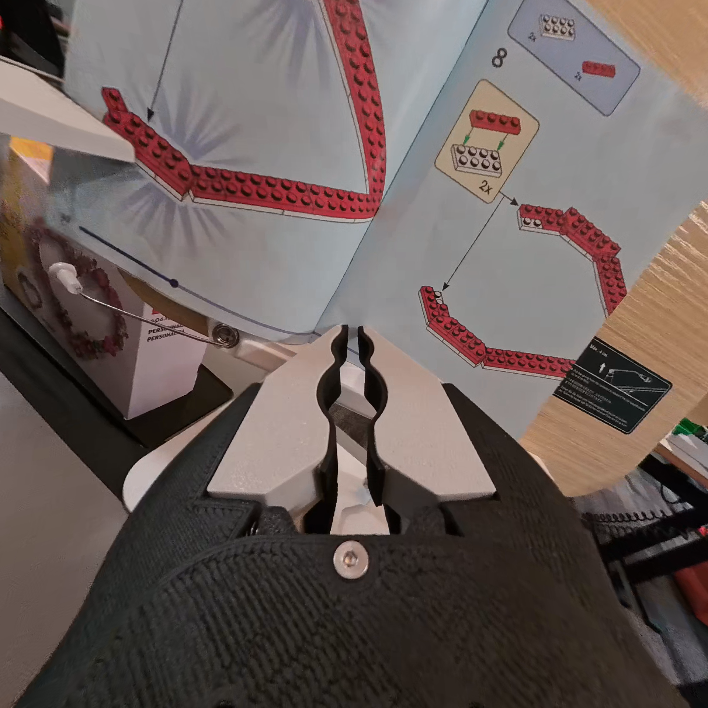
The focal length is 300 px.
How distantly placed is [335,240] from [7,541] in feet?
0.810

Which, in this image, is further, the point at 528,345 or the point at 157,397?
the point at 157,397

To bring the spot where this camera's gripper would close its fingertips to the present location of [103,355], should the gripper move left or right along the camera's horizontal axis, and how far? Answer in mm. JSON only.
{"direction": "left", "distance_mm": 192}

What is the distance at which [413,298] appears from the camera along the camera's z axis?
0.138m

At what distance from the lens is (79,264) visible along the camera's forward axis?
0.204 m

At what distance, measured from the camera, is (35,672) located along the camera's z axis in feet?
0.469

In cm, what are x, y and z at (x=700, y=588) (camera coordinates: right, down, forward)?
(212.7, 144.0, 182.2)

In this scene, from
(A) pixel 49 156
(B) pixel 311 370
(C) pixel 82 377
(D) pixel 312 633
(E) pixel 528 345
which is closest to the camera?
(D) pixel 312 633

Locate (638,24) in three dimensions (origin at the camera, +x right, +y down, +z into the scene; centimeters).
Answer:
(11.4, -13.2, 11.9)

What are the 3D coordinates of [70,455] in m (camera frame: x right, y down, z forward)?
(-0.201, 0.072, 0.210)

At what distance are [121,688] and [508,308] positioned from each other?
15.9 cm

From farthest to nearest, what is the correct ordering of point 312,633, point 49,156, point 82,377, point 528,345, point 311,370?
point 82,377, point 49,156, point 528,345, point 311,370, point 312,633

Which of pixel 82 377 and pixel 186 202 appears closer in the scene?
pixel 186 202

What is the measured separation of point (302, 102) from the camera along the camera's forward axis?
10.5cm

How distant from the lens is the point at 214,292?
0.123 metres

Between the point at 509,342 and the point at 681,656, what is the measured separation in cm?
254.7

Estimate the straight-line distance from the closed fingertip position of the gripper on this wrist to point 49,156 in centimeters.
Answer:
26.2

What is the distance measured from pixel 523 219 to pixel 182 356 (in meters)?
0.252

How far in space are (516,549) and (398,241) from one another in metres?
0.114

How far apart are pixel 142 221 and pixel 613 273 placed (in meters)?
0.203

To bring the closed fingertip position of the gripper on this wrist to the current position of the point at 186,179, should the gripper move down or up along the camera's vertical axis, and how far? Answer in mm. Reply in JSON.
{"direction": "up", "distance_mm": 51}

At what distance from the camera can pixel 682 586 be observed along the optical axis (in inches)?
74.79

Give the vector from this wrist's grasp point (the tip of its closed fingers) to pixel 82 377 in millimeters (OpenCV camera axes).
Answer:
(-231, 33, 100)

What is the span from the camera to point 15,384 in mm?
226

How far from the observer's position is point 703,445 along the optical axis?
61.95 inches

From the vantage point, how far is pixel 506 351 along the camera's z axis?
0.481 feet
